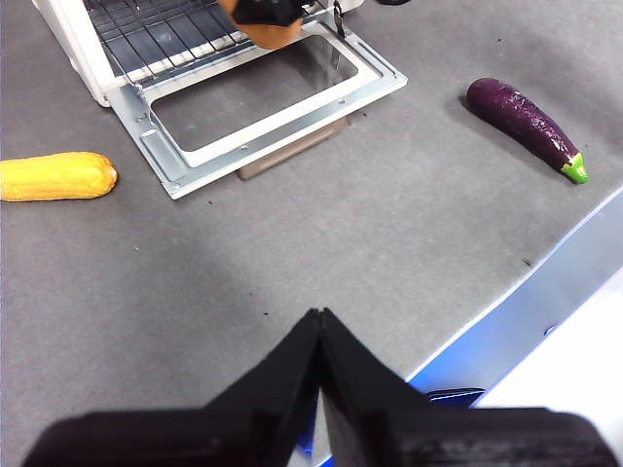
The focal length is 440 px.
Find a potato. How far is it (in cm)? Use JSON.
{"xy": [274, 36], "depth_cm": 40.8}
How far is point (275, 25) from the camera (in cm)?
38.8
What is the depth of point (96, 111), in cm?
50.8
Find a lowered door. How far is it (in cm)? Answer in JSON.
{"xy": [274, 102], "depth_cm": 53.1}
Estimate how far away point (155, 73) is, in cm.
48.1
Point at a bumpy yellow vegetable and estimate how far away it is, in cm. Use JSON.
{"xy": [57, 175], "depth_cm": 41.9}
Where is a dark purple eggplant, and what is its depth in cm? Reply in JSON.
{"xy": [526, 121], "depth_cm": 50.3}
